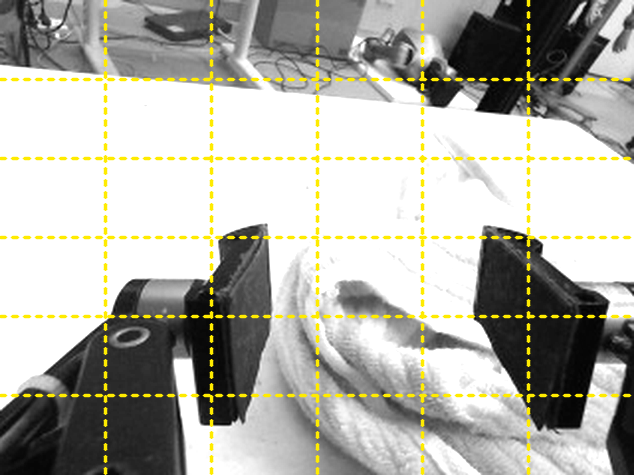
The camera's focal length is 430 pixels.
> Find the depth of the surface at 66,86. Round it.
30cm
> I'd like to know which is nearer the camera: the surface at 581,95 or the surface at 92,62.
The surface at 92,62
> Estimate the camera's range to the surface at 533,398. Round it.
8cm
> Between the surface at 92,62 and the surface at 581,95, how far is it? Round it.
377cm
